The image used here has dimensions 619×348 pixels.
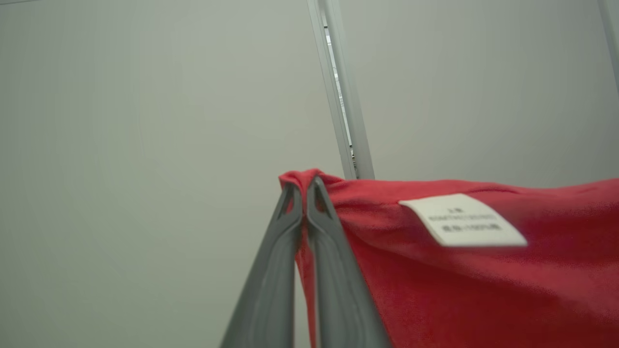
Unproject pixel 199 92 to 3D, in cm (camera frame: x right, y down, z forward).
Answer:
(-23.8, -16.3, 51.5)

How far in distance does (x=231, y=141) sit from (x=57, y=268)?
424 mm

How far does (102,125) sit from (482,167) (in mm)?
912

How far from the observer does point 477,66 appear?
61.5cm

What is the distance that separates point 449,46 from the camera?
603 mm

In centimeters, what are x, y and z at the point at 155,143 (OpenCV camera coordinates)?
(-32.1, -4.9, 49.2)

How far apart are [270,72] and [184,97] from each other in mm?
197

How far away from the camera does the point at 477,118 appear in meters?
0.62

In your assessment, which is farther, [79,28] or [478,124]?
[478,124]

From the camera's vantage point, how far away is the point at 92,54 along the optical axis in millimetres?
472

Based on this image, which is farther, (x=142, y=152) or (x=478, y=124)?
(x=478, y=124)

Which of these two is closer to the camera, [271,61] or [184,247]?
[184,247]

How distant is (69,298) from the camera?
0.44 metres

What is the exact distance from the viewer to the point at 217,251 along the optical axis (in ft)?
1.66

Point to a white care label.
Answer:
(462, 220)

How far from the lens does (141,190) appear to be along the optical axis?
1.577 feet

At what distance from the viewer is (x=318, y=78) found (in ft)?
1.87

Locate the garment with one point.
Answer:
[460,281]

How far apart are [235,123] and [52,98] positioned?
36.5cm
